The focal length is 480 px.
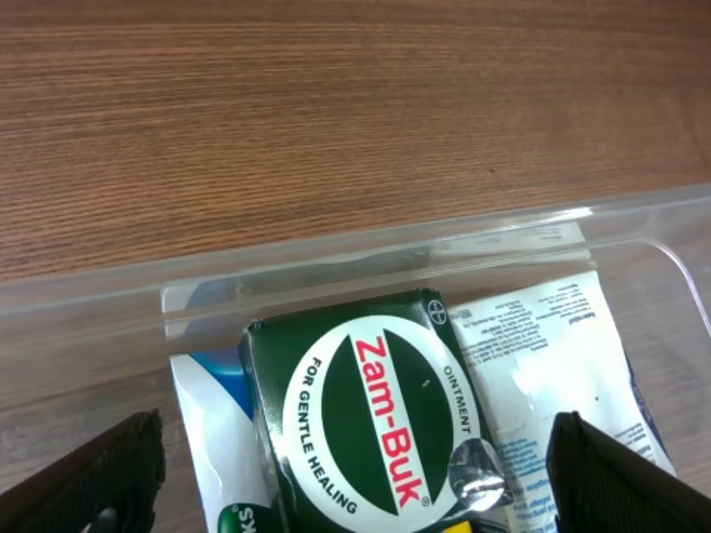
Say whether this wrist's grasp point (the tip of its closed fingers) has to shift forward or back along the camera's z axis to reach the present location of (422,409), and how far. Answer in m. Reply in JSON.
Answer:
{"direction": "forward", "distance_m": 0.037}

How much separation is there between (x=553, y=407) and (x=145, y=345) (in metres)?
0.146

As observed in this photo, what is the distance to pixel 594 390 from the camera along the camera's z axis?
0.169 meters

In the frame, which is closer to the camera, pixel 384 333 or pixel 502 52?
pixel 384 333

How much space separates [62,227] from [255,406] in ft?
0.356

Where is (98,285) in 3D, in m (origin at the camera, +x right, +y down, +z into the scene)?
(-0.094, 0.007, 0.176)

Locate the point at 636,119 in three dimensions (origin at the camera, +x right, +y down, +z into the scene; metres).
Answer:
(0.170, -0.089, 0.287)

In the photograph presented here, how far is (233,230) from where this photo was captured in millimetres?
197

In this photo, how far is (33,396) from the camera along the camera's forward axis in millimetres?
161

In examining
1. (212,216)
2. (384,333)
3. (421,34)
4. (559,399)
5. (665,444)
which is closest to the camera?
(384,333)

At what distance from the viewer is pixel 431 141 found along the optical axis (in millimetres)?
239

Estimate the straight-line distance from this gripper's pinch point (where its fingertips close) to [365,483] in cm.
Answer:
3.4

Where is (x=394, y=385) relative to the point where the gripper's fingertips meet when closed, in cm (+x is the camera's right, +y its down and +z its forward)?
(1.1, -0.1, 3.7)

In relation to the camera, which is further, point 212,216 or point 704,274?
point 704,274

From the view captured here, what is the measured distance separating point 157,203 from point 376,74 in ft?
0.410

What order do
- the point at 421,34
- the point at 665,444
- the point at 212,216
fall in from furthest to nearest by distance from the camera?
1. the point at 421,34
2. the point at 665,444
3. the point at 212,216

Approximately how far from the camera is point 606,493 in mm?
74

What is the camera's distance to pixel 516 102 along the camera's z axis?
0.263m

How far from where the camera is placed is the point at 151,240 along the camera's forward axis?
0.187m

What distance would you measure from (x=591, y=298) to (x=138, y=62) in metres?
0.212

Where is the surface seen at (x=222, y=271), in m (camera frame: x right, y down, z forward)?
(-0.052, 0.002, 0.191)

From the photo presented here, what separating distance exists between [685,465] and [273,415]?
21.3 centimetres

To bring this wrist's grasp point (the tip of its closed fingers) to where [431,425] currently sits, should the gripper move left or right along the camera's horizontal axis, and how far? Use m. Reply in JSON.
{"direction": "right", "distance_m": 0.021}

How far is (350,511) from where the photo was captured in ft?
0.390

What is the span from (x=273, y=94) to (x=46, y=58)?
0.093m

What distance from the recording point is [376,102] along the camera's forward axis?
9.31 inches

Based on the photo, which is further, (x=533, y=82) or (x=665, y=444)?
(x=533, y=82)
